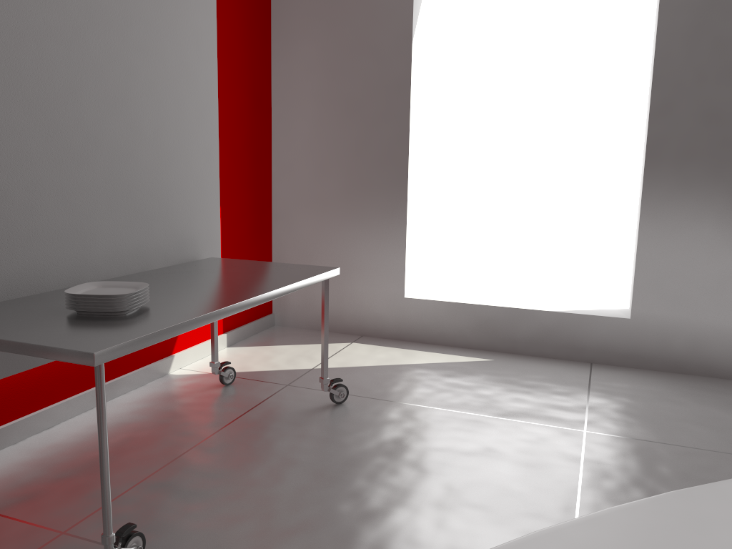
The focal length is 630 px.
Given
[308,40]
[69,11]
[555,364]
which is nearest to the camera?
[69,11]

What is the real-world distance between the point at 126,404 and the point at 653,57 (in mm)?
3372

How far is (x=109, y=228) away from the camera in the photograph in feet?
8.62

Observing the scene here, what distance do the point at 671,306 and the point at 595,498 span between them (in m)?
1.80

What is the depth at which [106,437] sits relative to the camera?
1.68 m

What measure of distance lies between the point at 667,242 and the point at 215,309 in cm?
272

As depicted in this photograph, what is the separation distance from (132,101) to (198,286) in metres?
0.88

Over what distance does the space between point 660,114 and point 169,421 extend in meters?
3.05

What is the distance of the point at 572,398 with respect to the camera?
3.26 meters

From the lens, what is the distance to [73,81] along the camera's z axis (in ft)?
7.86

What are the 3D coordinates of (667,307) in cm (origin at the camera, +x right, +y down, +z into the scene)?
(175, 19, 367)

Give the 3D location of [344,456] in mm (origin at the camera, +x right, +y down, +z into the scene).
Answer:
(-88, 733, 2553)

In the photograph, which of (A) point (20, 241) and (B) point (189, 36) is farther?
(B) point (189, 36)

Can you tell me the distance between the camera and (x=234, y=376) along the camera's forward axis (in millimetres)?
3375

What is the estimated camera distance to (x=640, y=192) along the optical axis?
3.75 meters

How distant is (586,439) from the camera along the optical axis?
2766mm

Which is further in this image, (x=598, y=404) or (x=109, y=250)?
(x=598, y=404)

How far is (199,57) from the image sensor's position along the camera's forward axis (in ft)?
10.2

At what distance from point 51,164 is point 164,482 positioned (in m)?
1.24

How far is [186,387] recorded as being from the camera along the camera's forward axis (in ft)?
10.8

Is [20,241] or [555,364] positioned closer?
[20,241]

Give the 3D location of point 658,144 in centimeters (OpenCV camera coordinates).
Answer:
(164, -73, 357)

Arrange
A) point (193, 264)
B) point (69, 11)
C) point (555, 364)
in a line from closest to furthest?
point (69, 11) → point (193, 264) → point (555, 364)
